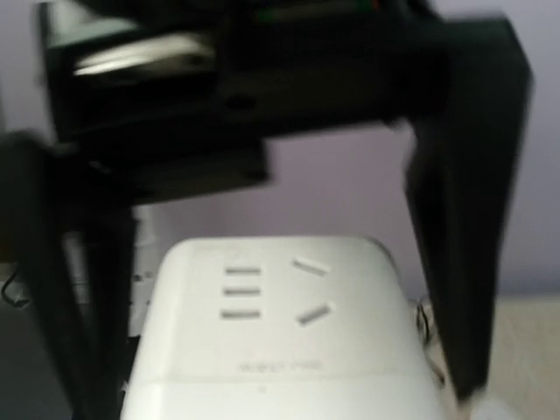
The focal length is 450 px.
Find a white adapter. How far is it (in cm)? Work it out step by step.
Location: (271, 328)
Edges: (144, 328), (414, 328)
Size in the image = 414 - 144 = 270 px
True size ≈ 5.3 cm
Depth = focal length × true size / size in the image = 450 × 5.3 / 270 = 8.8 cm
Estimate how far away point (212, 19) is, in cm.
10.6
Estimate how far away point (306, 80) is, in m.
0.10
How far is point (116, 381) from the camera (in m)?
0.12
